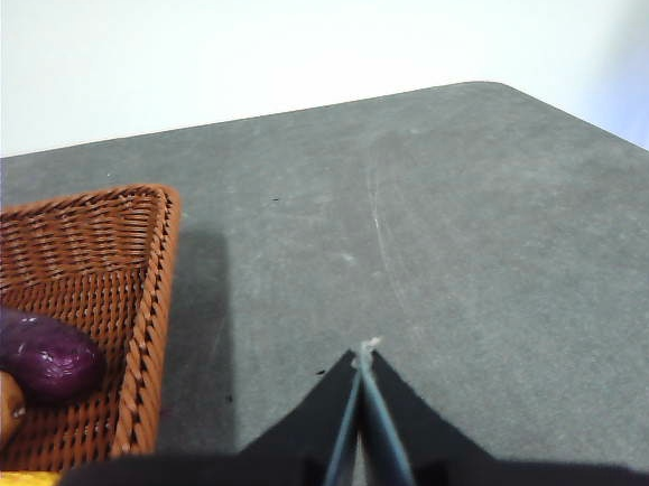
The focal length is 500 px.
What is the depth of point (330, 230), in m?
0.43
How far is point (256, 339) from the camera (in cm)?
32.2
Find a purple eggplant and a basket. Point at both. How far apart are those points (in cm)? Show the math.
Purple eggplant: pixel (53, 360), depth ≈ 25.4 cm
Basket: pixel (87, 258), depth ≈ 37.7 cm
Offset across the image ≈ 7.2 cm
Depth offset = 37.7 - 25.4 = 12.3 cm
Straight-line distance = √(offset across the image² + depth offset²) = √(7.2² + 12.3²) = 14.3 cm
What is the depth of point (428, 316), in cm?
32.8
